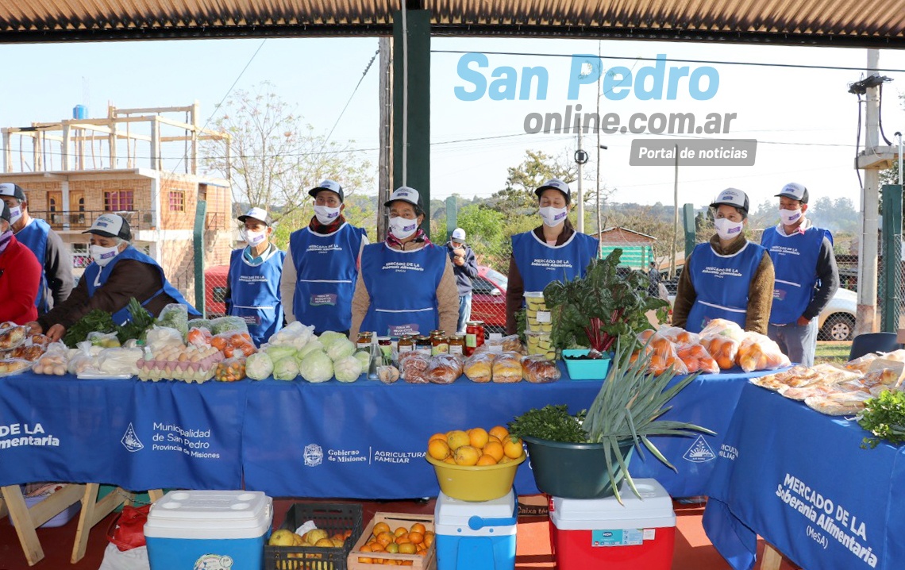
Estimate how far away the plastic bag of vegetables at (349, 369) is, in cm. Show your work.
Opposite edges: (333, 368), (362, 368)
Real size ≈ 15.2 cm
Size in pixels = 362 - 333 = 29 px
Focal length ≈ 690 px
Depth = focal length * real size / size in pixels = 690 * 15.2 / 29 = 361.7 cm
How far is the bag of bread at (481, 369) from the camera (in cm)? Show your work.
Opposite edges: (463, 367), (492, 367)
Real size ≈ 15.4 cm
Size in pixels = 492 - 463 = 29 px
Depth = focal length * real size / size in pixels = 690 * 15.4 / 29 = 366.4 cm
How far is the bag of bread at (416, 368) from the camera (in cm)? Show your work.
Opposite edges: (415, 350), (415, 383)
Real size ≈ 17.5 cm
Size in pixels = 383 - 350 = 33 px
Depth = focal length * real size / size in pixels = 690 * 17.5 / 33 = 365.9 cm
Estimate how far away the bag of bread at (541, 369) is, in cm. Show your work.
Opposite edges: (522, 370), (560, 370)
Real size ≈ 19.9 cm
Size in pixels = 560 - 522 = 38 px
Depth = focal length * real size / size in pixels = 690 * 19.9 / 38 = 361.3 cm
